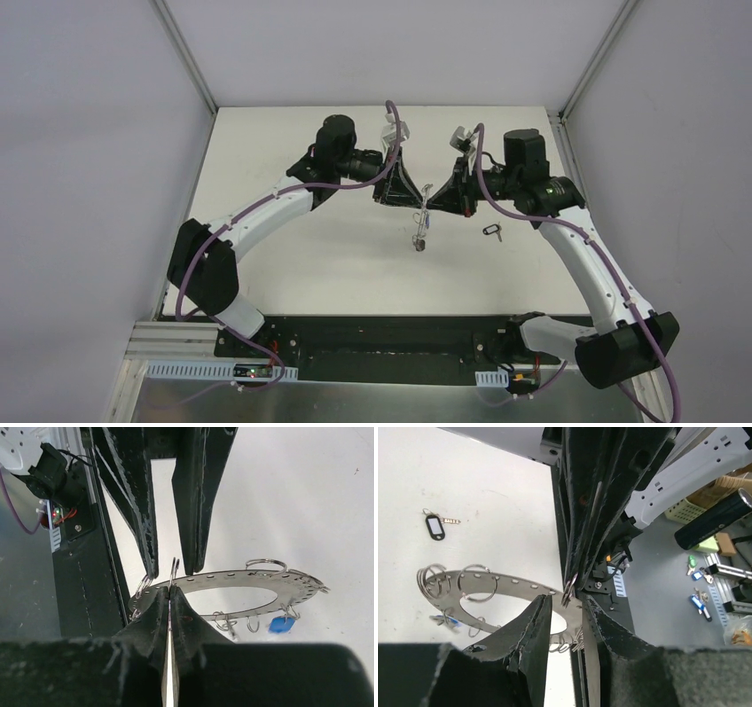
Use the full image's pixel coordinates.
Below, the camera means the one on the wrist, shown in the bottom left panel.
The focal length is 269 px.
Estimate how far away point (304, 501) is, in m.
0.414
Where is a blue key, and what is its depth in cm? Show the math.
Pixel: (281, 624)
Edges: (269, 626), (295, 622)
Size in pixels = √((295 − 269)² + (626 − 622)²) = 26 px
Actual size ≈ 3.4 cm
Distance = focal length × actual size ÷ size in pixels = 269 × 3.4 ÷ 26 = 35.2 cm
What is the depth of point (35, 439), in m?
0.468
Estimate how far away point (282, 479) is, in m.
0.438
